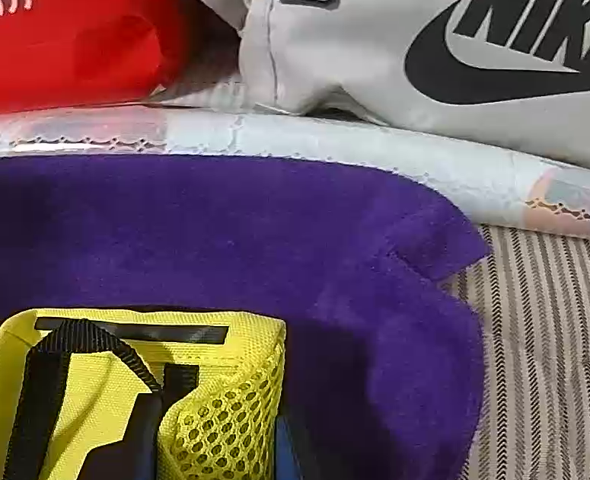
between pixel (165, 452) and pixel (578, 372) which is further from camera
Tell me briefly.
Pixel (578, 372) sits farther back.

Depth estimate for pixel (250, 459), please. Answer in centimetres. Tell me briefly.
Close to 9.8 centimetres.

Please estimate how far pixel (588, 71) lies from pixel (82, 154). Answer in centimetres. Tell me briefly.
Just about 23.6 centimetres.

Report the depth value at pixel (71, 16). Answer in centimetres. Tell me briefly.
Its depth is about 21.9 centimetres.

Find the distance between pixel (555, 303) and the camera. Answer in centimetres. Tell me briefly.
About 19.3 centimetres.

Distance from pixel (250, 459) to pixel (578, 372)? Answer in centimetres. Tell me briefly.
Around 15.5 centimetres, point to point.

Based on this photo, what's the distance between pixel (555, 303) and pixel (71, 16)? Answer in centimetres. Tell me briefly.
Roughly 28.6 centimetres.

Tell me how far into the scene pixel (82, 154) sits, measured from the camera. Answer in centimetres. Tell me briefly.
Roughly 19.2 centimetres.

